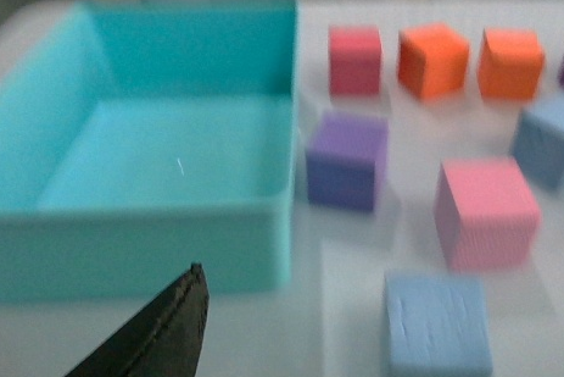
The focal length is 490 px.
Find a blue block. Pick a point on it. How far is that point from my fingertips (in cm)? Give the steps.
Where the fingertips would meet: at (389, 260), depth ~ 10.2 cm
Blue block: at (437, 364), depth ~ 25.7 cm
Forward = object depth - fingertip depth = 25.7 - 10.2 = 15.5 cm
Right of the fingertips ~ 4.0 cm
Down from the fingertips ~ 8.8 cm
Distance = sqrt(forward**2 + right**2 + down**2) = sqrt(15.5**2 + 4.0**2 + 8.8**2) = 18.3 cm
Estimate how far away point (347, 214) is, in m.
0.426
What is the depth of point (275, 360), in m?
0.323
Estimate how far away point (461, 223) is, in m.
0.340
